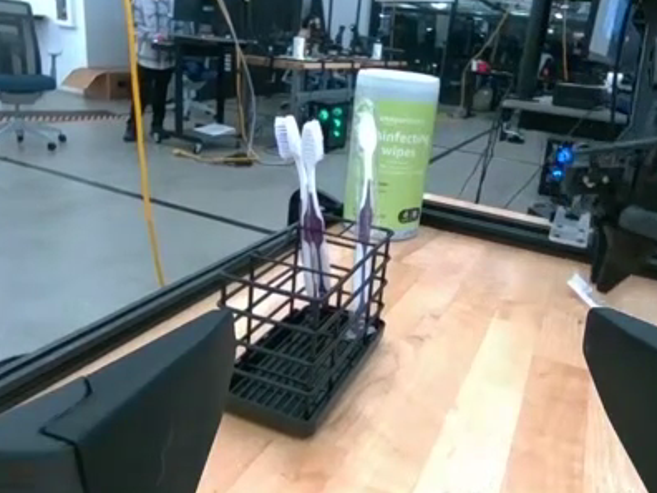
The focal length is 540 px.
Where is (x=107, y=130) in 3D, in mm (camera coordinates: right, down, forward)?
(-2001, -1054, 4936)

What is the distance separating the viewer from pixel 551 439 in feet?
1.209

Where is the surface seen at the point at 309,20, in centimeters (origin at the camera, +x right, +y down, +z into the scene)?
(-17.1, -204.2, 481.5)

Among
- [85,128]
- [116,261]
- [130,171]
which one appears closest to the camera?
[116,261]

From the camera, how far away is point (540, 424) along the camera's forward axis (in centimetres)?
38.3

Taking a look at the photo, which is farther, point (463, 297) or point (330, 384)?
point (463, 297)

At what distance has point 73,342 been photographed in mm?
400

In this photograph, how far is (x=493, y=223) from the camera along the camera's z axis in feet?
2.544

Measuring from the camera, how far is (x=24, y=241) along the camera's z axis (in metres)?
2.587

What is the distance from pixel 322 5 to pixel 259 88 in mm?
954

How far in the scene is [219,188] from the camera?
3.600 m

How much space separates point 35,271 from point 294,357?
2246 millimetres

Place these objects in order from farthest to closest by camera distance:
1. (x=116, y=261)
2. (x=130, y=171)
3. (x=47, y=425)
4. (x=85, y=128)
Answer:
(x=85, y=128), (x=130, y=171), (x=116, y=261), (x=47, y=425)

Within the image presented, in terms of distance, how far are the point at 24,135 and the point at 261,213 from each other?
2.515 meters

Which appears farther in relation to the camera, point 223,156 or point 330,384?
point 223,156

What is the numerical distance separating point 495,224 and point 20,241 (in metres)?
2.469

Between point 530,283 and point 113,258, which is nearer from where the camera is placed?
point 530,283

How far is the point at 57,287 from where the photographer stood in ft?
7.238

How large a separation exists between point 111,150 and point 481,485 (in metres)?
4.420

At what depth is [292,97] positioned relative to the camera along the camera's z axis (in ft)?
15.026

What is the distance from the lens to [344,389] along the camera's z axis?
1.283 ft

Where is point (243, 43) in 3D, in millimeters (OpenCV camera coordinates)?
(-670, -1594, 4221)

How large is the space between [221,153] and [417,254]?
3.952 metres
